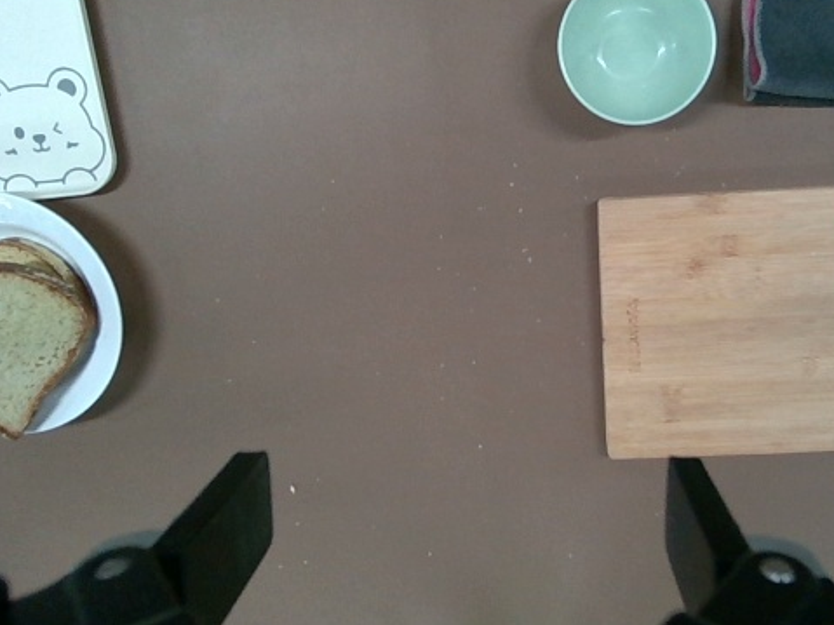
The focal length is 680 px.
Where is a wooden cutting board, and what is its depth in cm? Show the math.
Location: (737, 324)
Endpoints: (793, 190), (805, 451)
Apparent size = sqrt((805 - 793)^2 + (451 - 190)^2) = 261 px
Real size: about 23.7 cm
Distance from the camera = focal length * real size / apparent size = 680 * 23.7 / 261 = 61.7 cm
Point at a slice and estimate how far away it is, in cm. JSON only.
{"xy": [25, 329], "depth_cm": 57.7}
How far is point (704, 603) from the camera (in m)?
0.11
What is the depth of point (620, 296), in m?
0.59
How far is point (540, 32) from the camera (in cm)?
56.7
